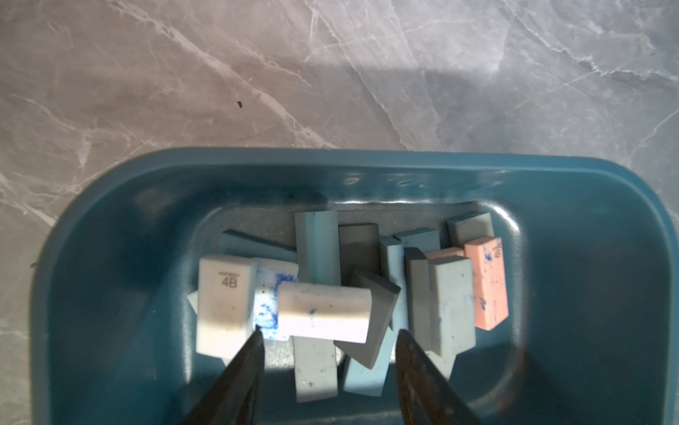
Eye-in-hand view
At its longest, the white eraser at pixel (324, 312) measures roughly 4.3 cm.
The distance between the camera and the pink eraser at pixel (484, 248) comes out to 12.9 cm.
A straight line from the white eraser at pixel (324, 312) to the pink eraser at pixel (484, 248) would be 9.2 cm long.
